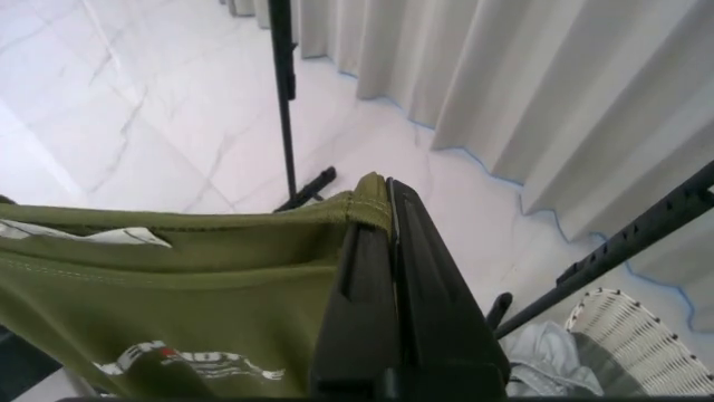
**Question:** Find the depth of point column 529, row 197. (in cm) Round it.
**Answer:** approx. 129 centimetres

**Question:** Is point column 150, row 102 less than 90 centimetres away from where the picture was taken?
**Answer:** no

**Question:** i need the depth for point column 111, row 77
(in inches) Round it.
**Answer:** approx. 61 inches

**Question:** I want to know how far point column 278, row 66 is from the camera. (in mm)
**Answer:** approx. 803 millimetres

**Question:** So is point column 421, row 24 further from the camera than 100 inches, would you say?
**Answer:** no

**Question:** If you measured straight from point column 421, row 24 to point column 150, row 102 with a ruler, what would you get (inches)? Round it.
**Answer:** approx. 44 inches

